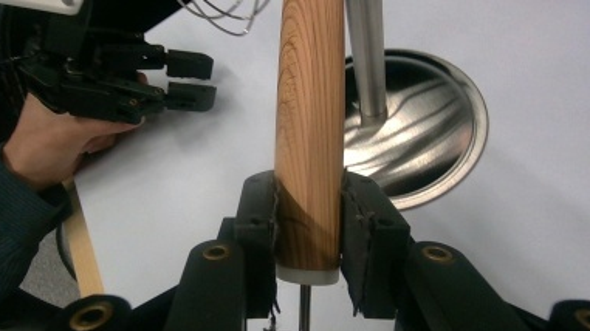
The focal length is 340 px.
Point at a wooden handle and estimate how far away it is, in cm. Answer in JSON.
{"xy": [312, 58], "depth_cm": 10.0}
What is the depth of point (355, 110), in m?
0.258
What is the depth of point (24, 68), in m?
0.237
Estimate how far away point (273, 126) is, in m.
0.286
